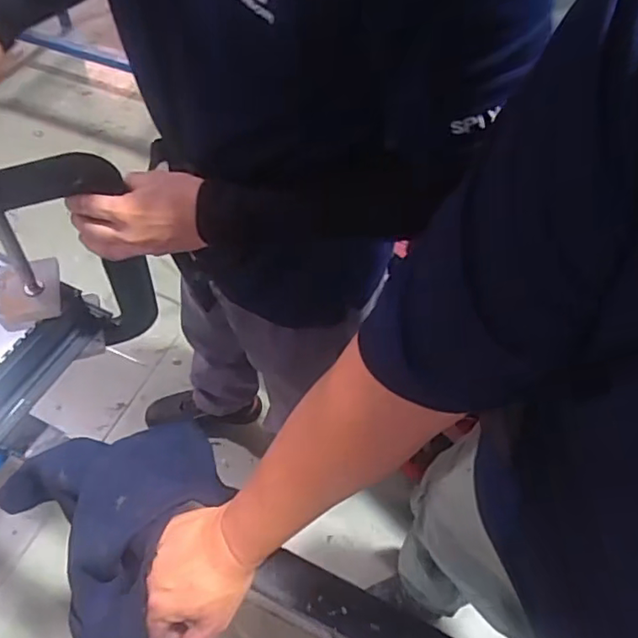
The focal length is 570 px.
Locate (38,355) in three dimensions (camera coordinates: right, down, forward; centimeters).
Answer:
(-31.1, 4.0, 61.6)

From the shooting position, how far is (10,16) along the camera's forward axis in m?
0.541

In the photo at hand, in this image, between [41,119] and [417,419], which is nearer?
[417,419]

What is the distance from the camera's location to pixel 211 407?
1.380m

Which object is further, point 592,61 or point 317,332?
point 317,332

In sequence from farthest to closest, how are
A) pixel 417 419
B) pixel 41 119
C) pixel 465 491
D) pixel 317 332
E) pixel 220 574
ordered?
pixel 41 119 > pixel 317 332 > pixel 465 491 > pixel 220 574 > pixel 417 419

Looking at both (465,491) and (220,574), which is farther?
(465,491)

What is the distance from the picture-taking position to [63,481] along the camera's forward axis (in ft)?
1.849

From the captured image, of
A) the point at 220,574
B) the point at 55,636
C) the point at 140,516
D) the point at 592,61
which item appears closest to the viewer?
the point at 592,61

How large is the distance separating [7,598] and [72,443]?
2.891 feet

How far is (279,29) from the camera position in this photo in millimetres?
409

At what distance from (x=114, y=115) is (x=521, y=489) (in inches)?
82.41

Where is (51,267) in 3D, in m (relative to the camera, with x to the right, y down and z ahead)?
(-0.307, -0.060, 0.638)

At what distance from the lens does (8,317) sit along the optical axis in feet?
1.955

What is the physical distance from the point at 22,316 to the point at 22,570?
94.1 cm

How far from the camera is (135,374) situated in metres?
1.520

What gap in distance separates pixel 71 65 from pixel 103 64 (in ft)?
0.485

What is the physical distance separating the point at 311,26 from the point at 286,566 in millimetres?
456

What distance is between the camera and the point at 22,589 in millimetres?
1228

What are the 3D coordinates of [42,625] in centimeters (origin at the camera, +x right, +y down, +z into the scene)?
(-58.6, 64.8, 118.0)

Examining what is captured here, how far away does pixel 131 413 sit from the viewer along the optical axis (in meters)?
1.480

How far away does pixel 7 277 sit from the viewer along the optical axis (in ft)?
2.020

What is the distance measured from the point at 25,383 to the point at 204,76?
38.9cm
